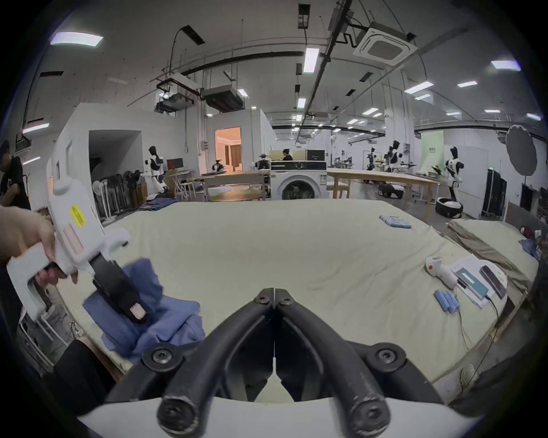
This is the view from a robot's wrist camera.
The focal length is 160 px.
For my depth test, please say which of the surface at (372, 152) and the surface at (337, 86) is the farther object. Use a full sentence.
Between the surface at (372, 152) and the surface at (337, 86), the one lying at greater depth is the surface at (337, 86).

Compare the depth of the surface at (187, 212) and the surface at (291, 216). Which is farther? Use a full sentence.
Measured from the camera, the farther of the surface at (187, 212) and the surface at (291, 216) is the surface at (187, 212).

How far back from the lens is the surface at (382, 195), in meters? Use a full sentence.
Measured from the camera, the surface at (382, 195) is 3.73 metres away.

